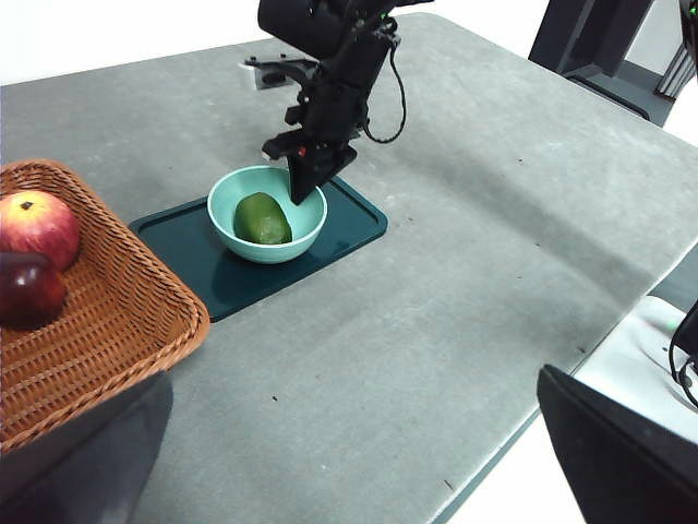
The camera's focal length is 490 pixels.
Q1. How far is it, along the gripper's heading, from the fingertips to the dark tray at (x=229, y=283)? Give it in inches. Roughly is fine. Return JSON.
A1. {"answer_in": 14}

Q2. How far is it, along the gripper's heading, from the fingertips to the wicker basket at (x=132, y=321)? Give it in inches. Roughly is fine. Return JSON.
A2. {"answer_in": 12}

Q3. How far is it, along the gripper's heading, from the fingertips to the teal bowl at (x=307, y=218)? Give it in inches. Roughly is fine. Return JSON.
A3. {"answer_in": 17}

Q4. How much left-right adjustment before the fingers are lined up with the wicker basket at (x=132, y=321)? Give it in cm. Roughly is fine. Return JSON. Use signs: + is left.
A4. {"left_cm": 20}

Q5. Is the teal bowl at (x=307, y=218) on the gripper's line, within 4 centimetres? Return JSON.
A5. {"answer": false}

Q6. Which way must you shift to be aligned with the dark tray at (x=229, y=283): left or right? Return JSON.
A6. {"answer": "left"}

